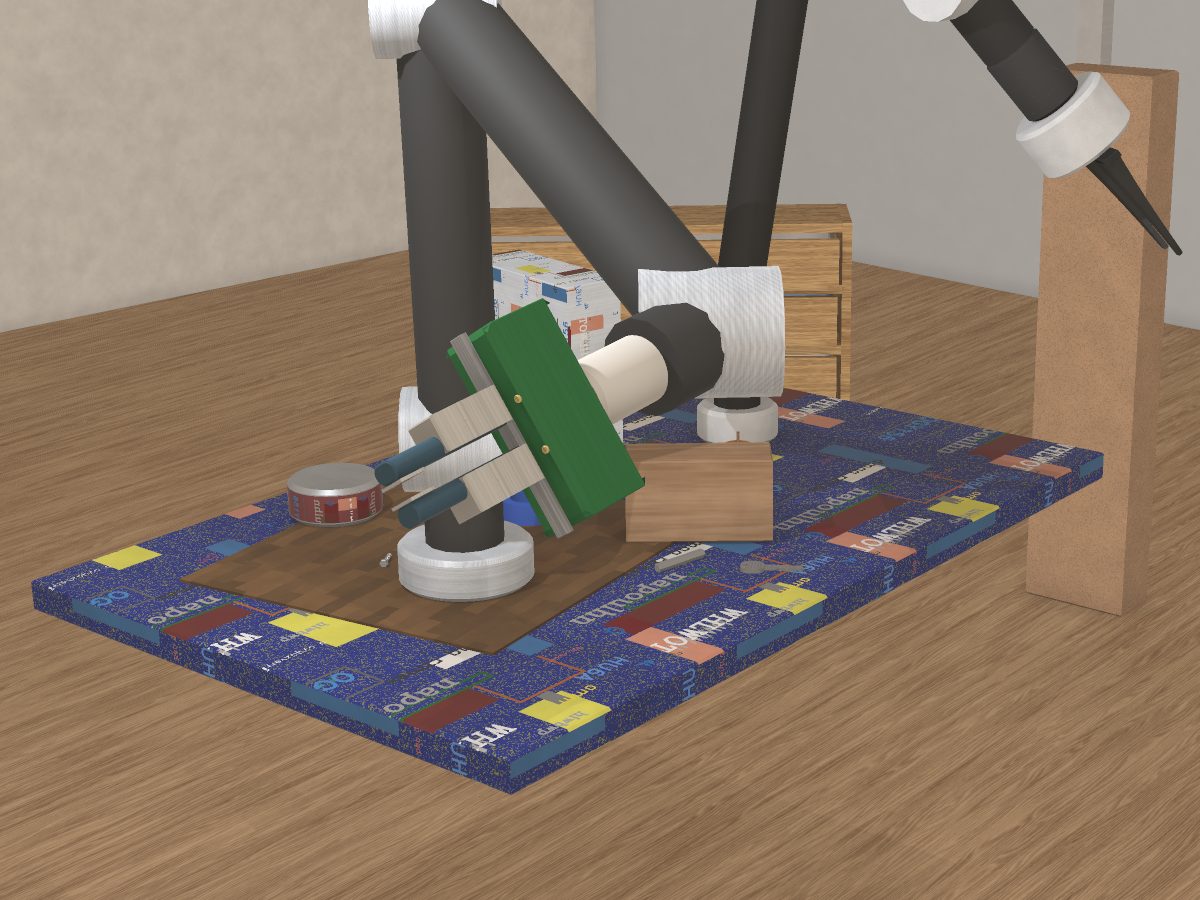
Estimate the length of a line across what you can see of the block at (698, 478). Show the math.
Real size ≈ 8.5 cm
Edges: (698, 443), (699, 541)
Size in the image = √((699 − 698)² + (541 − 443)²) = 98 px
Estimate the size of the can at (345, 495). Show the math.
Real size ≈ 8.3 cm
Edges: (288, 495), (382, 495)
Size in the image = 382 − 288 = 94 px
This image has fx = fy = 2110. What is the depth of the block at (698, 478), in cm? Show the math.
Distance = focal length × real size / size in the image = 2110 × 8.5 / 98 = 183.0 cm
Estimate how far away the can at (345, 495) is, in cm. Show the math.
Distance = focal length × real size / size in the image = 2110 × 8.3 / 94 = 186.3 cm
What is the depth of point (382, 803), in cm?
282.6
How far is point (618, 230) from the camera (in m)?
1.402
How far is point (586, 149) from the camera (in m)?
1.435
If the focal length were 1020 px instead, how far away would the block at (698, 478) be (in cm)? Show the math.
Distance = focal length × real size / size in the image = 1020 × 8.5 / 98 = 88.5 cm
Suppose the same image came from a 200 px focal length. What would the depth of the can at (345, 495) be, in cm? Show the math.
Distance = focal length × real size / size in the image = 200 × 8.3 / 94 = 17.7 cm
